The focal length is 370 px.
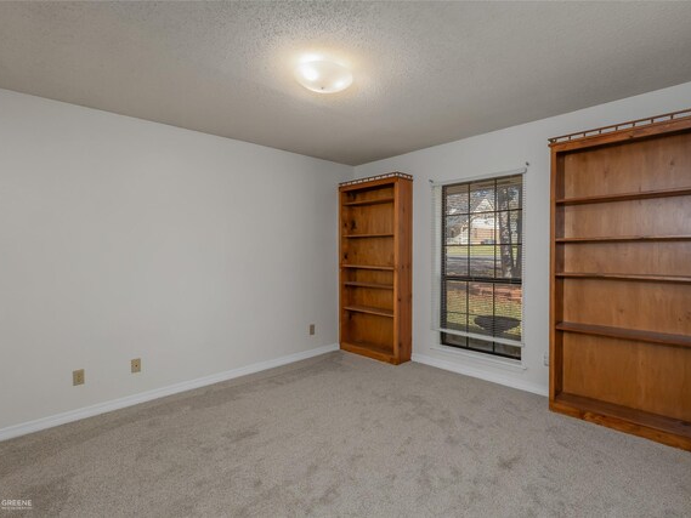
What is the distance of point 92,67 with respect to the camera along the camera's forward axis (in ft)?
7.43

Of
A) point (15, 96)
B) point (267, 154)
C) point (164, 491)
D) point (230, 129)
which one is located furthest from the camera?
point (267, 154)

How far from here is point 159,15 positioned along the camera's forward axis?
1790 millimetres

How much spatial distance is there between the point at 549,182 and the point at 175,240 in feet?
11.1

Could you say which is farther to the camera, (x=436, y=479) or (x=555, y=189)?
(x=555, y=189)

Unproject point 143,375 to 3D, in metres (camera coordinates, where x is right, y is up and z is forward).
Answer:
(-1.77, -1.02, 3.20)

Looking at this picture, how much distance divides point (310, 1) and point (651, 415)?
3.44 meters

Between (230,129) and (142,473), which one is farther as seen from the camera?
(230,129)

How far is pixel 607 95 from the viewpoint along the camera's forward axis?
2.84m

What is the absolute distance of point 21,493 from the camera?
1.96 metres

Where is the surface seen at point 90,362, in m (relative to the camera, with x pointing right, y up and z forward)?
(-2.04, -0.83, 2.91)

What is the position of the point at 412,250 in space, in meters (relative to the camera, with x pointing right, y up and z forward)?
(0.78, 0.10, 4.40)

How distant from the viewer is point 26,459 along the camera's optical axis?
228 cm

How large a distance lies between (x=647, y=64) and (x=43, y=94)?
4.06 metres

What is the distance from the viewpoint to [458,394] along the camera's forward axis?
3.35 meters

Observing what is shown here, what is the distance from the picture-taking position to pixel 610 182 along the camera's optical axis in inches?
116

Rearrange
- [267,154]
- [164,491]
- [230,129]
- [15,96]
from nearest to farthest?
[164,491] < [15,96] < [230,129] < [267,154]

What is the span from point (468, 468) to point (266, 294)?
8.56ft

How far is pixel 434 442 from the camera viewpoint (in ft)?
8.30

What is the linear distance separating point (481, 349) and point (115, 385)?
3421 millimetres

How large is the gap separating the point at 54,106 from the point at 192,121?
0.99 meters

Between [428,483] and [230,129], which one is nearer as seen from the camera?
[428,483]

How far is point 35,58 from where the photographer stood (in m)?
2.15
